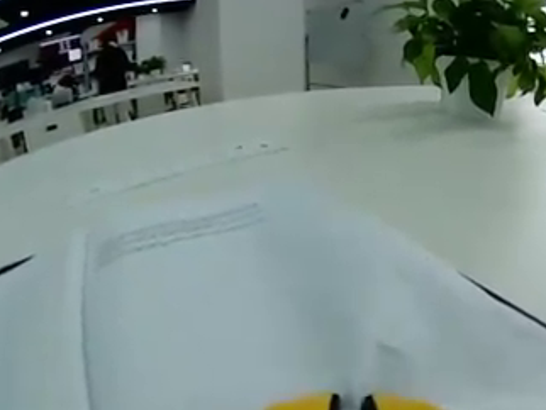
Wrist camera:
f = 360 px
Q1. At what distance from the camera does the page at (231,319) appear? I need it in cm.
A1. 16.2 centimetres

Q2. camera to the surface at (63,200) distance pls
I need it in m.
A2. 0.382 metres

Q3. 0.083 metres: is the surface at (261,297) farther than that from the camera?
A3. yes

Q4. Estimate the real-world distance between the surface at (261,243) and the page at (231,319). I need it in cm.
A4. 6.8 centimetres

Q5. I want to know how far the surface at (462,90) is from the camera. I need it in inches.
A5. 23.0 inches

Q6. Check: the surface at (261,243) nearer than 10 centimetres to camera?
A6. no

